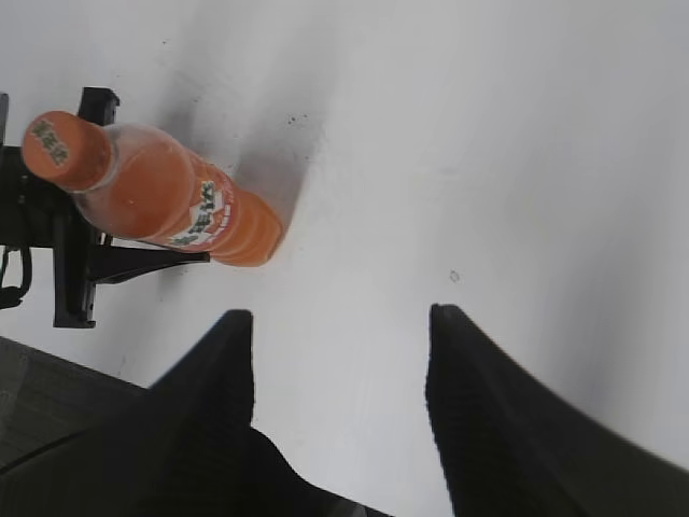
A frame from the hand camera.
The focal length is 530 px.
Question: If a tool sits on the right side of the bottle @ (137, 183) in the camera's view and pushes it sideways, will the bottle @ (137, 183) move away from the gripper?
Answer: yes

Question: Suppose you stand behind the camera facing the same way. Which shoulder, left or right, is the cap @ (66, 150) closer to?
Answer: left

